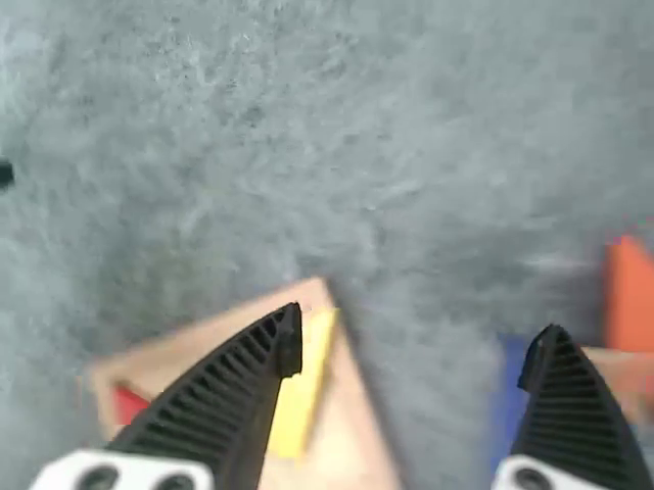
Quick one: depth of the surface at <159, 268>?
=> Close to 24.4 cm.
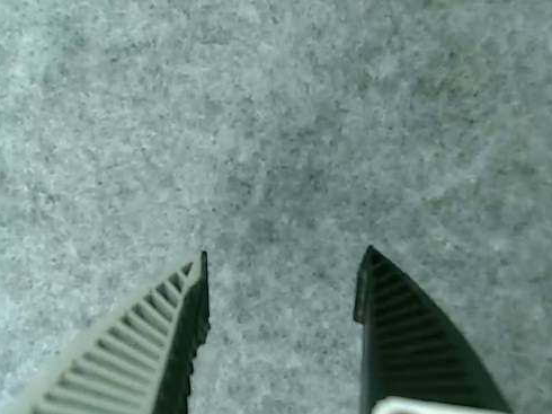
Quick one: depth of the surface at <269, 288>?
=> Close to 13.1 cm.
